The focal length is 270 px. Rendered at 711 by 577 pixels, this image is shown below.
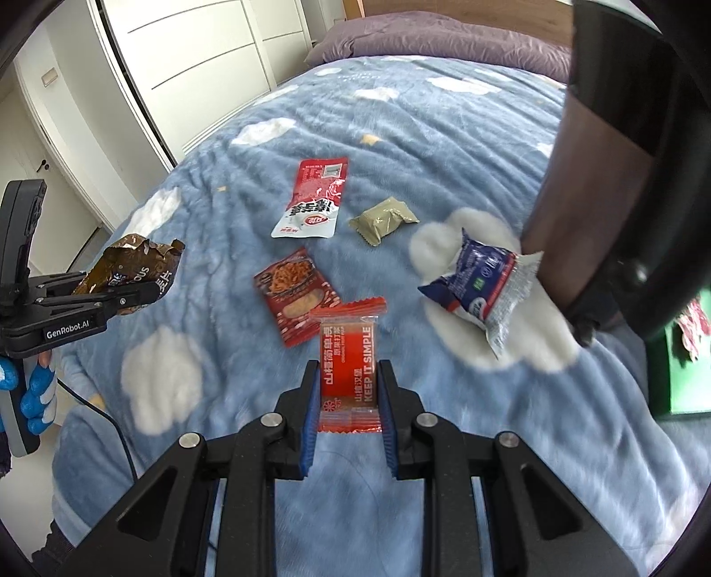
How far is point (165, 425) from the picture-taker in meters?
0.19

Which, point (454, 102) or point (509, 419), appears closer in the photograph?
point (509, 419)

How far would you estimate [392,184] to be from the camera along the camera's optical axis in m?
0.27

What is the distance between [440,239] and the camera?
228 millimetres

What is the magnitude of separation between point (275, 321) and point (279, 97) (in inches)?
27.98

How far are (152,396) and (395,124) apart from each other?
46.9 centimetres

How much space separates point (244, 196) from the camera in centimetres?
32.4

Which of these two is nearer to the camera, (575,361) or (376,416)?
(376,416)

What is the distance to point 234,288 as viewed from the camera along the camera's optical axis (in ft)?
0.81

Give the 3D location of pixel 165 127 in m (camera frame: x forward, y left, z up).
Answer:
(0.707, 0.678, 0.636)

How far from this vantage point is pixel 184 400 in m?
0.20

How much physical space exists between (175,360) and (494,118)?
570 mm

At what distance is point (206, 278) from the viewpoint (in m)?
0.27

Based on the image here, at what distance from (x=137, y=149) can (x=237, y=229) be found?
96.5 centimetres

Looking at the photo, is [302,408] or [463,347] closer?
[302,408]

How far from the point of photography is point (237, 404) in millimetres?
191

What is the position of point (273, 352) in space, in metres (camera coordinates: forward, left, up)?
(0.207, 0.058, -0.043)
